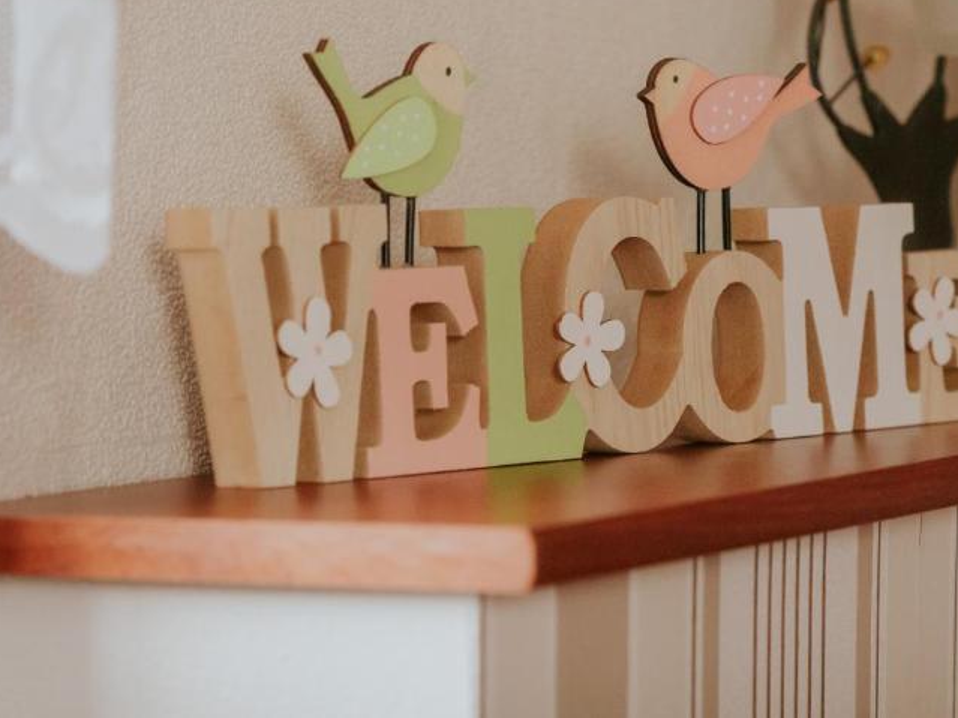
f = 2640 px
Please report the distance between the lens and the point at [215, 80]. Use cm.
about 99.1 cm
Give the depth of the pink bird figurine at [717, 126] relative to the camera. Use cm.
about 105.7 cm
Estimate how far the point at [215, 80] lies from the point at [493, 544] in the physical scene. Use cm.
about 23.8 cm
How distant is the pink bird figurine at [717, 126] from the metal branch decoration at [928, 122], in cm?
about 21.0 cm
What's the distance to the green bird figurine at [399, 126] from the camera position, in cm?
about 97.7 cm
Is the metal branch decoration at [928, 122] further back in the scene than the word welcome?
yes
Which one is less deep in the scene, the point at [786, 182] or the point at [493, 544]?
the point at [493, 544]
